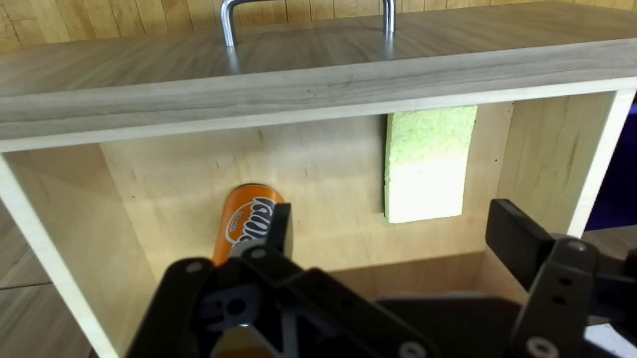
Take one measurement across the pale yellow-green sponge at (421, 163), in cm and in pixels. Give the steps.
Physical size ≈ 7.0 cm
Opposite edges: (385, 163), (466, 164)
Size in pixels = √((466 − 385)² + (164 − 163)²) = 81 px
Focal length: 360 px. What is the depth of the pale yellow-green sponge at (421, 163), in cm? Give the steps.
Distance = focal length × physical size / size in pixels = 360 × 7.0 / 81 = 31.1 cm
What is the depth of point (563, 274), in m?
0.092
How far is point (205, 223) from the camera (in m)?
0.332
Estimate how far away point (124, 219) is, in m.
0.312
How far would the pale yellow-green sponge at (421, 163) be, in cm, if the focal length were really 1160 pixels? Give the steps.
Distance = focal length × physical size / size in pixels = 1160 × 7.0 / 81 = 100.2 cm
